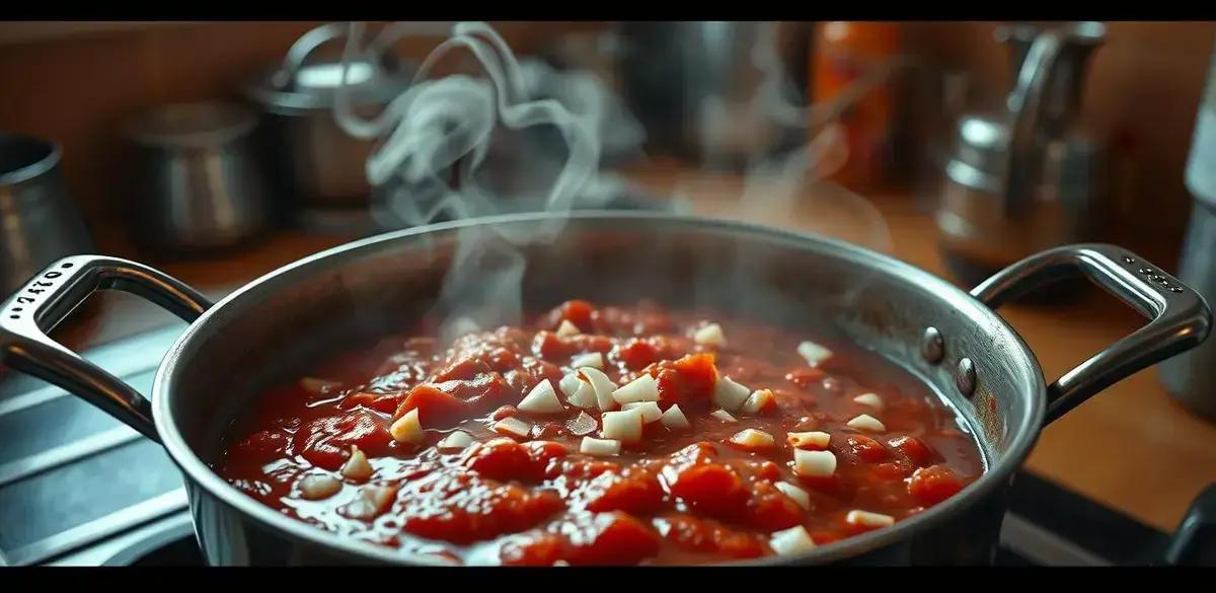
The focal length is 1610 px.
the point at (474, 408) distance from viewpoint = 3 feet
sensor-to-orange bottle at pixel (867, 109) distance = 5 feet
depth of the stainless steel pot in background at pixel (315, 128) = 5 feet
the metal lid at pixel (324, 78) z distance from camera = 5 feet
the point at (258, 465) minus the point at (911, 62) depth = -2 feet
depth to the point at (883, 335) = 4 feet
